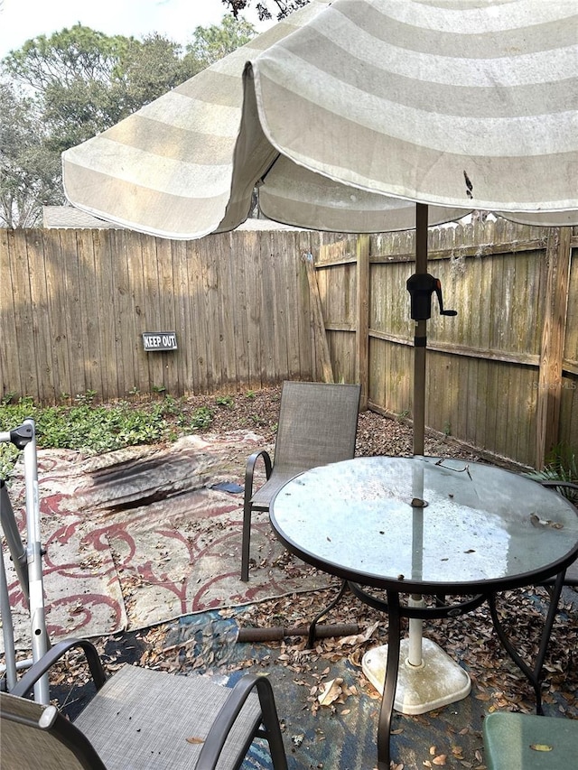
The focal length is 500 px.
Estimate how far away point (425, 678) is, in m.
1.821
